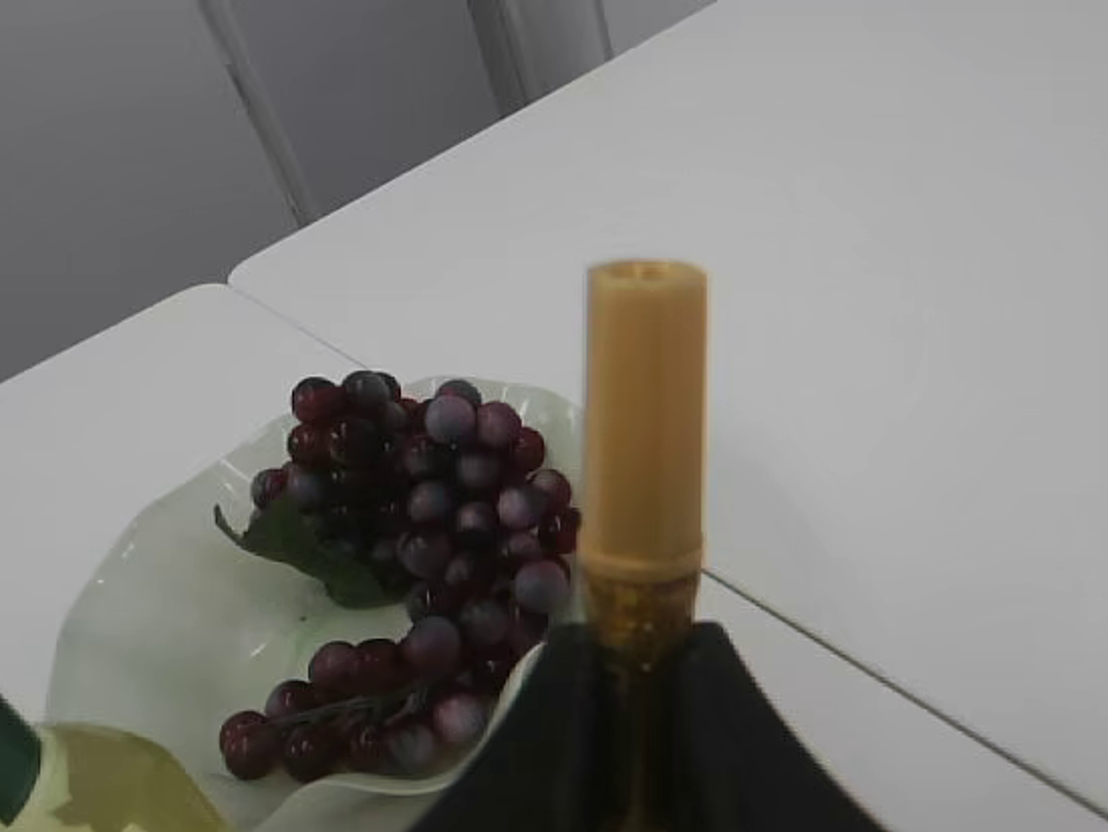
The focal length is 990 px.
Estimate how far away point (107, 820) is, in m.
0.195
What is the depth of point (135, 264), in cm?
111.0
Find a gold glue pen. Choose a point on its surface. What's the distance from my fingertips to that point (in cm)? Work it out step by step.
Where the fingertips would meet: at (631, 652), depth ≈ 12.1 cm
Gold glue pen: at (647, 307), depth ≈ 9.5 cm
Ahead = object depth - fingertip depth = 9.5 - 12.1 = -2.6 cm
Right of the fingertips ≈ 0.2 cm
Down from the fingertips ≈ -3.9 cm
Straight-line distance = sqrt(ahead^2 + right^2 + down^2) = sqrt((-2.6)^2 + 0.2^2 + (-3.9)^2) = 4.7 cm
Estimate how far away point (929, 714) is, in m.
0.320
